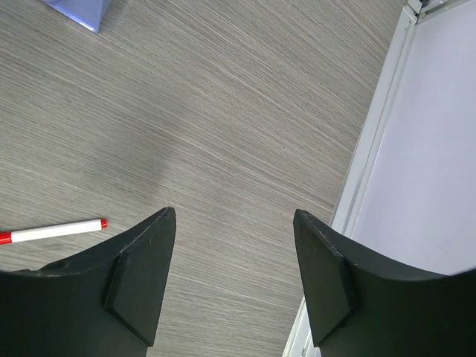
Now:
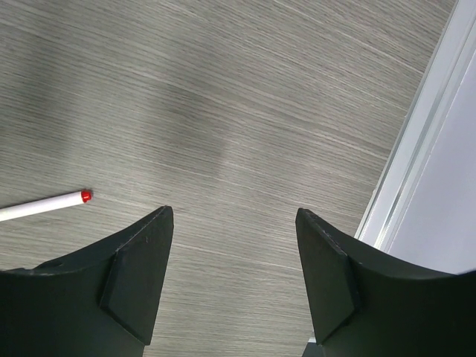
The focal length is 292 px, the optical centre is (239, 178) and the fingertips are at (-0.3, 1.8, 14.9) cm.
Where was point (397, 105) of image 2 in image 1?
[337, 172]
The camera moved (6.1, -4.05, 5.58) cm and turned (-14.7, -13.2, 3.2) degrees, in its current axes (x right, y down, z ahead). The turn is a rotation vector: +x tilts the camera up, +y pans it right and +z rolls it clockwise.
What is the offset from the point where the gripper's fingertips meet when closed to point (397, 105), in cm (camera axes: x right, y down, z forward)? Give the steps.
Match in image 1: (337, 172)
Lens distortion: small
Corrected for the turn = (337, 172) rotated by (14.7, 13.2, -3.2) degrees = (424, 81)
Parallax in x = 424 - 397 = 27 px
Pixels from centre = 424 - 239 = 185 px
Depth = (focal length * move right - pixels from centre * move ahead) / parallax = (292 * 6.1 - 185 * 5.58) / 27 = (1781.2 - 1032.3) / 27 = 748.9 / 27 = 27.7 cm
Right of the camera: about 15.1 cm
Down from the camera: about -7.0 cm
Offset = (right, down, depth) - fingertips = (15.1, -7.0, 27.7) - (-0.3, 1.8, 14.9) = (15.4, -8.8, 12.8) cm
If I closed now, would that point be between the fingertips? no
